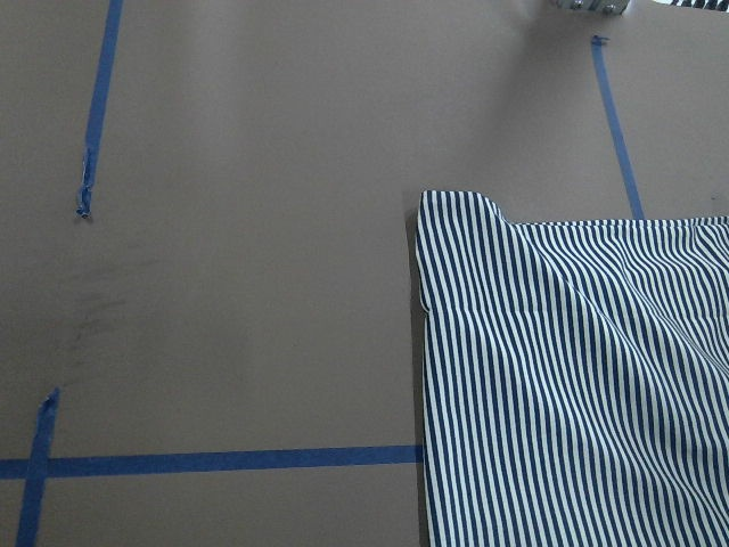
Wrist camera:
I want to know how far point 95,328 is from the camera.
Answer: 31.2 cm
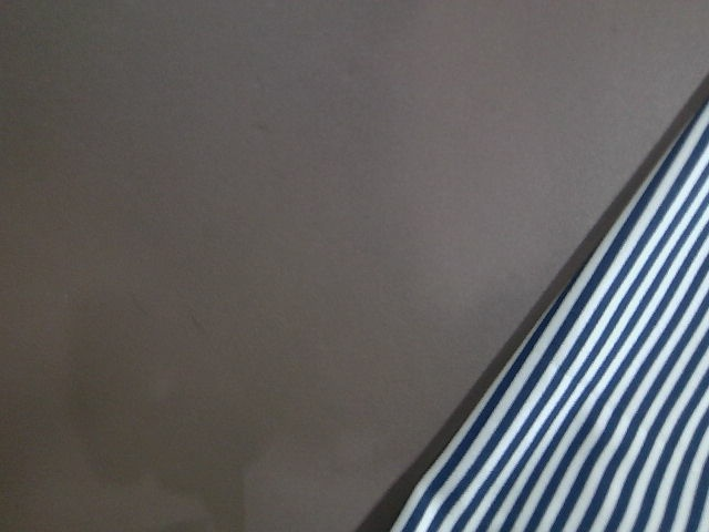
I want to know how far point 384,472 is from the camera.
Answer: 16.2 cm
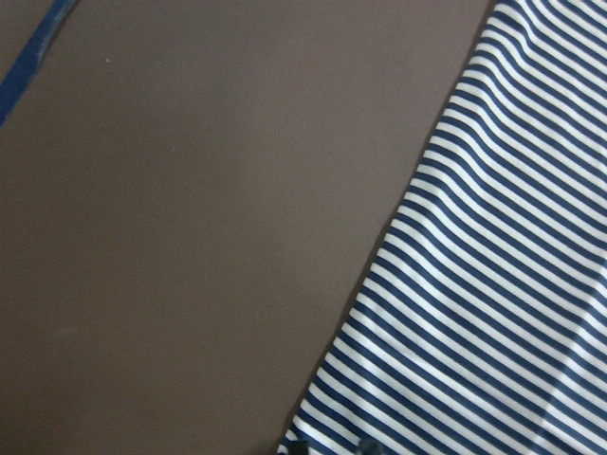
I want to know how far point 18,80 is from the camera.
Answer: 17.7 cm
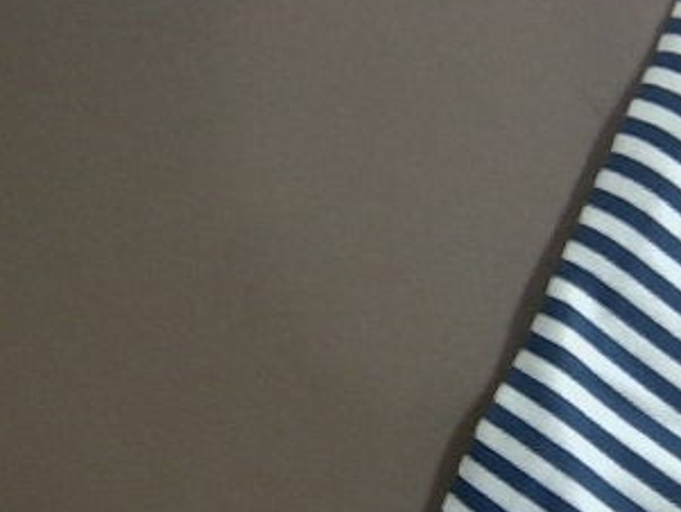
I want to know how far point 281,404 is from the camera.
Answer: 17.1 cm
